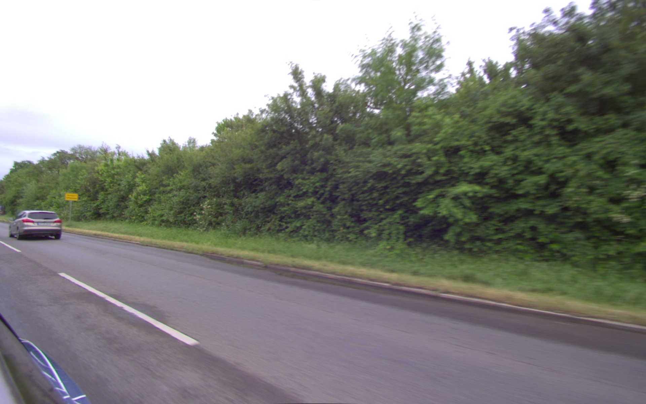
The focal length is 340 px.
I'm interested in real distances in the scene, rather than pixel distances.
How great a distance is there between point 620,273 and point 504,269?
2.29m

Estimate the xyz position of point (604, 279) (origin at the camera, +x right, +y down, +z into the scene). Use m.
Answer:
(6.35, 1.70, 7.43)

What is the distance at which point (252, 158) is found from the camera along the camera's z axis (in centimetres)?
1618

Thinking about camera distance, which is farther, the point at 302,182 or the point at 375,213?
the point at 302,182

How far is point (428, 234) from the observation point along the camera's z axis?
1106cm

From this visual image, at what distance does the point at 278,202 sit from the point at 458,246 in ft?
25.8

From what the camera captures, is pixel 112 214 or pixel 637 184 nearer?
pixel 637 184

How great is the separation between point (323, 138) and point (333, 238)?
13.0 ft

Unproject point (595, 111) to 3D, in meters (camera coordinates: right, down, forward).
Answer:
(6.95, -2.18, 8.42)

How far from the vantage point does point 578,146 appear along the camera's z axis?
28.6ft

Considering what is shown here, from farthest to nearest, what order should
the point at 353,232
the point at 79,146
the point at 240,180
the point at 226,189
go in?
the point at 79,146, the point at 226,189, the point at 240,180, the point at 353,232

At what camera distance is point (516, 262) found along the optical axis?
918 cm

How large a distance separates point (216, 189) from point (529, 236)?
16.3m

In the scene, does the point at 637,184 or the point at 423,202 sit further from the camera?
the point at 423,202

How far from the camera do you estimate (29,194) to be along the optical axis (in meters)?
53.8

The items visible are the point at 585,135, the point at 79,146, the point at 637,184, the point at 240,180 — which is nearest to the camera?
the point at 637,184

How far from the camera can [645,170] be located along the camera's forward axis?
7028 mm

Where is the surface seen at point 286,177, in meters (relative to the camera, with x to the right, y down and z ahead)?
(-1.39, -0.98, 14.67)

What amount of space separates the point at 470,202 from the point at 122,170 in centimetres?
2845

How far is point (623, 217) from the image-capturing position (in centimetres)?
718

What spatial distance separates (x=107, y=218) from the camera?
29976 mm

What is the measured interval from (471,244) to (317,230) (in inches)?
244

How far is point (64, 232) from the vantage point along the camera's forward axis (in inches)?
645
